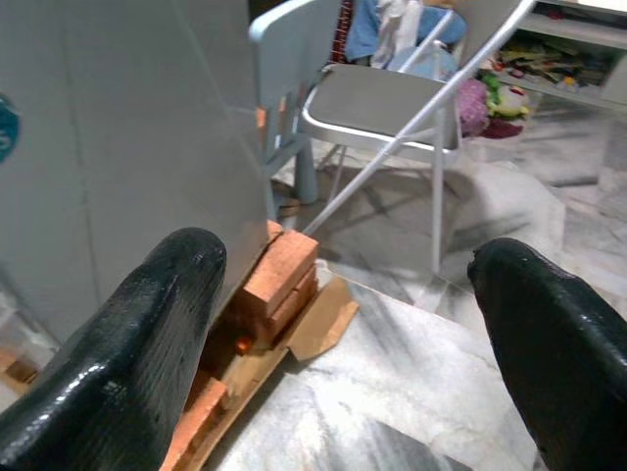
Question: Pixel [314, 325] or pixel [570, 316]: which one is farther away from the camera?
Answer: pixel [314, 325]

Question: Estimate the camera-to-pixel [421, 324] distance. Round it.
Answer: 96 centimetres

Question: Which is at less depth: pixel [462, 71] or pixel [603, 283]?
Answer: pixel [462, 71]

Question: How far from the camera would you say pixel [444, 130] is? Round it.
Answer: 79 centimetres

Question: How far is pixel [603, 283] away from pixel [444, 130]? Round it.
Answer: 69 centimetres

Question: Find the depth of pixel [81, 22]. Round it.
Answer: 33 centimetres

